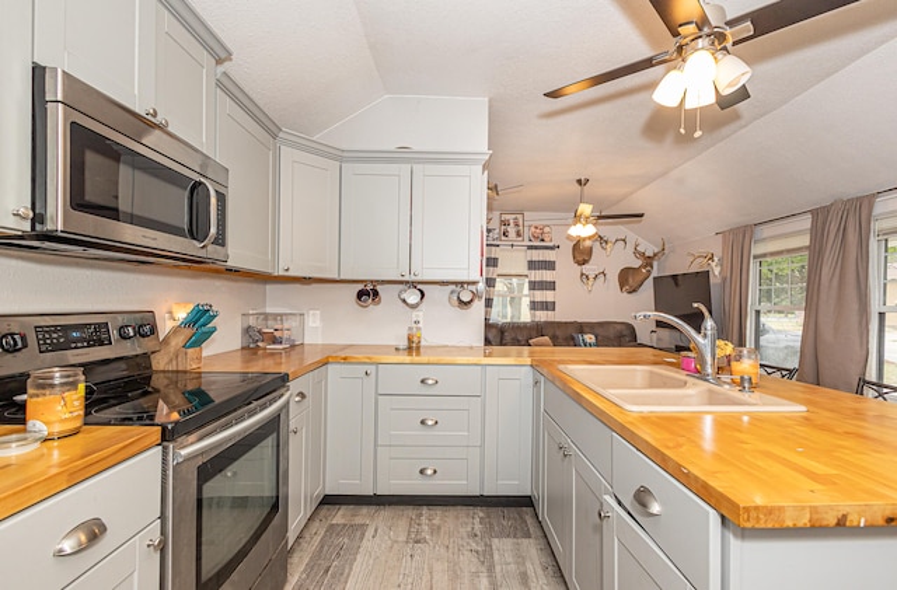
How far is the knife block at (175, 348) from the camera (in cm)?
177.3
